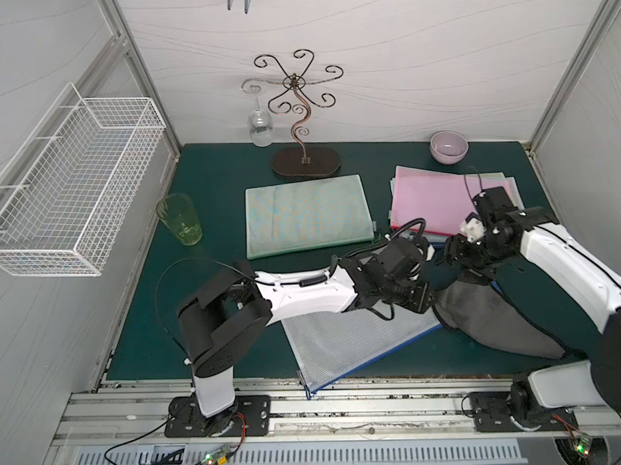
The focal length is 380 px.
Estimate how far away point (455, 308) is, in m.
0.871
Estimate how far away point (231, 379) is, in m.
0.586
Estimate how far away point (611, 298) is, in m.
0.463
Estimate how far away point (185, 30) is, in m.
0.959
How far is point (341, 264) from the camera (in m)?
0.636
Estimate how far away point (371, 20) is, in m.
0.944
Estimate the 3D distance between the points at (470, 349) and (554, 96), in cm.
76.6
